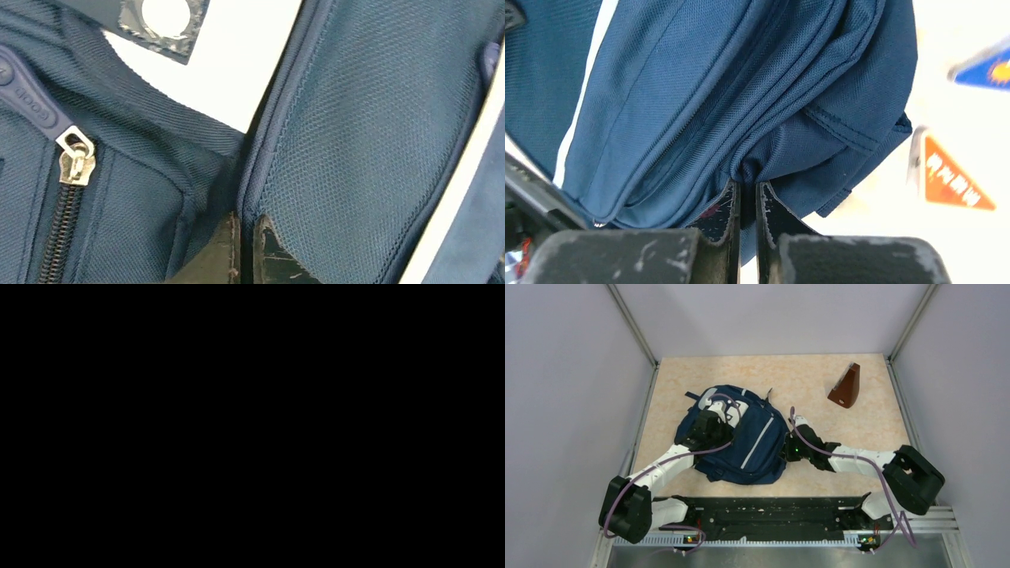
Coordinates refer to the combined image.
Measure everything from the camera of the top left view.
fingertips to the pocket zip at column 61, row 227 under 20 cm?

yep

